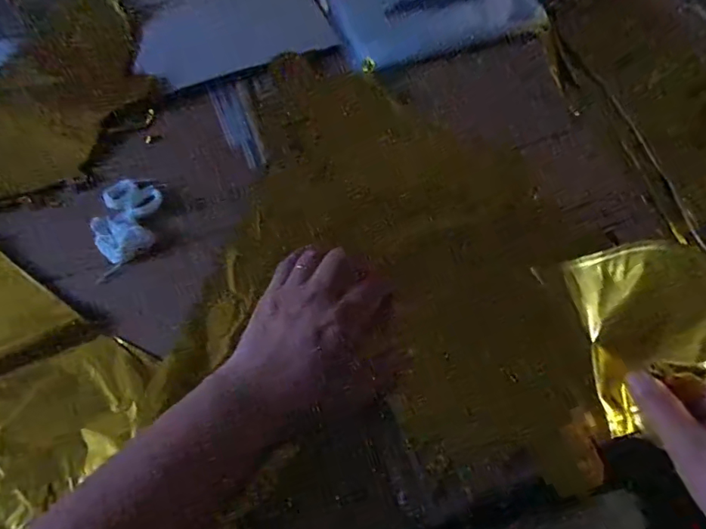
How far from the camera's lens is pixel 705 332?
269mm

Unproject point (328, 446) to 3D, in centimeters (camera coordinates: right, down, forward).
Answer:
(-1.6, 11.9, 30.9)

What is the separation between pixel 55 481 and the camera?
310 mm

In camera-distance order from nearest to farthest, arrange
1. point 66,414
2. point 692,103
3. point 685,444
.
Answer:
point 685,444 < point 692,103 < point 66,414

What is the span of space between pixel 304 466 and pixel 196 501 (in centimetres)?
6.7

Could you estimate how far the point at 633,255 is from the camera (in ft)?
1.004

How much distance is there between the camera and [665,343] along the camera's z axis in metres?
0.287

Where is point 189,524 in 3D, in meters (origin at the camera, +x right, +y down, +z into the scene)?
(-0.088, 0.140, 0.255)

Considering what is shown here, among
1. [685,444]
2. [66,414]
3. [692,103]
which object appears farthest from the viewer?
[66,414]

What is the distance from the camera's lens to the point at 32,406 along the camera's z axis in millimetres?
338

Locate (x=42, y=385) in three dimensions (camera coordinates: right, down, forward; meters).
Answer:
(-0.230, 0.090, 0.350)

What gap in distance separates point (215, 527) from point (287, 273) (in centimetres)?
16.1

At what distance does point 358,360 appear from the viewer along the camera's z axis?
1.111ft

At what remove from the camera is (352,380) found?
1.091 feet

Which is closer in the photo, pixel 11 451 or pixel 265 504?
pixel 265 504

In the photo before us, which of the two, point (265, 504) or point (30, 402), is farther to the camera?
point (30, 402)

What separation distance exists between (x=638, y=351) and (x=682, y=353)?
0.024m

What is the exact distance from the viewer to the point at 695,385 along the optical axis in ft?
0.879

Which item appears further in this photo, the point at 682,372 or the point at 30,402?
the point at 30,402

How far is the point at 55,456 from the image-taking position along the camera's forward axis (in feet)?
1.048

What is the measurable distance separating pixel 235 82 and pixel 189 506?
1.228 feet

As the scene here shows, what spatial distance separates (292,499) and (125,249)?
234 mm

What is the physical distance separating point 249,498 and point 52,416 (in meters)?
0.168
